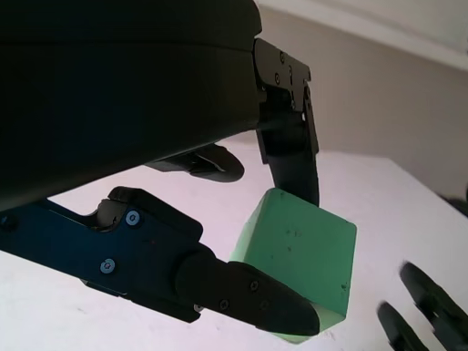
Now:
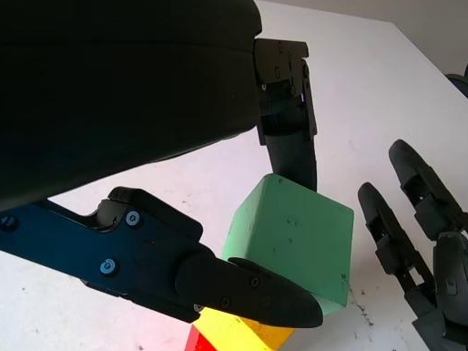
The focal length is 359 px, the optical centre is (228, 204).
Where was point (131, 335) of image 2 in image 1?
out of view
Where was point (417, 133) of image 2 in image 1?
[423, 255]
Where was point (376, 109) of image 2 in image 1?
[381, 235]
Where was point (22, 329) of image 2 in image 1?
out of view
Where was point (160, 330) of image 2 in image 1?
out of view
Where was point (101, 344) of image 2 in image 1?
out of view
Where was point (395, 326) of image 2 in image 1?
out of view
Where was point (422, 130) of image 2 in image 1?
[428, 252]
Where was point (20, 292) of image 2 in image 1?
out of view
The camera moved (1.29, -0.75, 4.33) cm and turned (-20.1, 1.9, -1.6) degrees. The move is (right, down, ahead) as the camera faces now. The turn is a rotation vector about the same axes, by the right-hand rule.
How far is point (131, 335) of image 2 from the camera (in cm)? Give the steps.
In image 1: out of view, so can't triangulate
Estimated depth ≈ 23.8 cm
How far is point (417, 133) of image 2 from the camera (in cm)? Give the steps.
In image 1: (423, 255)
Lens distortion: small
Corrected for the turn = (423, 255) rotated by (20.1, -1.9, 1.6) degrees = (410, 133)
Disparity in x = 410 - 417 = -7 px, too small to triangulate
Estimated depth ≈ 47.1 cm
